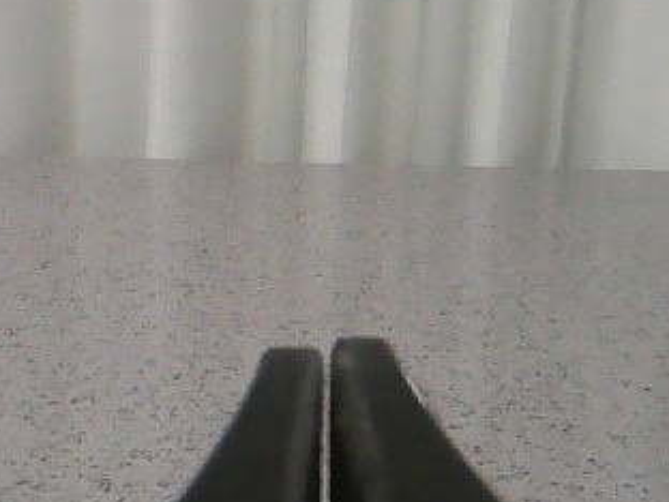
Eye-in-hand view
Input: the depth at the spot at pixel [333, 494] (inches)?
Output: 4.3 in
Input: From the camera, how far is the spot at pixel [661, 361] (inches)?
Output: 19.3 in
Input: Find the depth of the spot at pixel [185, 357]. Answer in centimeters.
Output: 46.8 cm
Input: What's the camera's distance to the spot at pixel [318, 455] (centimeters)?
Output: 9.6 cm
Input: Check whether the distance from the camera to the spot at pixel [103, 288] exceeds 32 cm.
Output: yes
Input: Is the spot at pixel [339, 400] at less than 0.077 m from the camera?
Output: no
